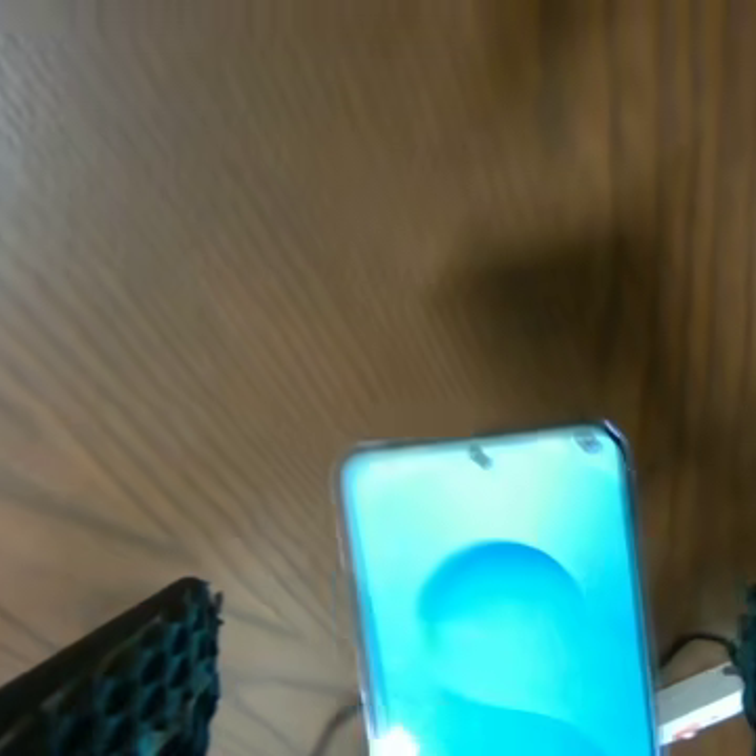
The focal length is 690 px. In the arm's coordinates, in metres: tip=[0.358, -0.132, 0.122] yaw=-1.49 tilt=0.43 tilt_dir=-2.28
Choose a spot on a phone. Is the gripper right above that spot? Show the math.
Phone: at (505, 664)
Spot straight below the gripper: (325, 185)
Offset right in the picture ≈ 0.015 m
Offset up in the picture ≈ -0.070 m
Picture right, in the arm's axes = (cos(yaw), sin(yaw)) = (cos(-1.49), sin(-1.49)) = (0.081, -0.997)
Picture up, in the arm's axes = (-sin(yaw), cos(yaw)) = (0.997, 0.081)
Move = offset right * picture right + offset up * picture up = 0.015 * (0.081, -0.997) + (-0.070) * (0.997, 0.081) = (-0.069, -0.021) m
New position = tip + move = (0.358, -0.132) + (-0.069, -0.021) = (0.289, -0.153) m
Distance to move = sqrt((-0.069)^2 + (-0.021)^2) = 0.072 m
Lined up (within 0.02 m)? 0.072 >= 0.02, so no
